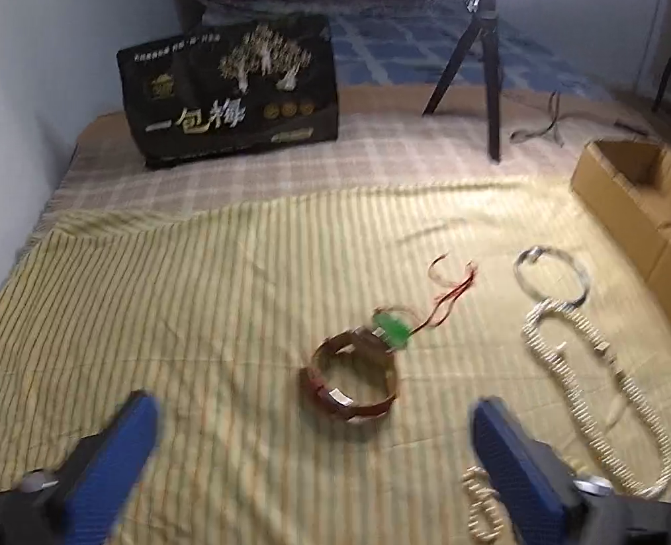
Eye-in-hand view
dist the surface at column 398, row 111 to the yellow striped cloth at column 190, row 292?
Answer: 379 millimetres
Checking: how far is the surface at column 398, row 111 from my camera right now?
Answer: 525 millimetres
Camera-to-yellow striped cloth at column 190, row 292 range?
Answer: 307 millimetres
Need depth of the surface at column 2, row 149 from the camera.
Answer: 310 millimetres
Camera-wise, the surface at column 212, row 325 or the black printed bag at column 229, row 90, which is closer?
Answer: the surface at column 212, row 325
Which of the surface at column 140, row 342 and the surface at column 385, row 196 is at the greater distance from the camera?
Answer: the surface at column 385, row 196
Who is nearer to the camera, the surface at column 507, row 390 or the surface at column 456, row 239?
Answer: the surface at column 507, row 390
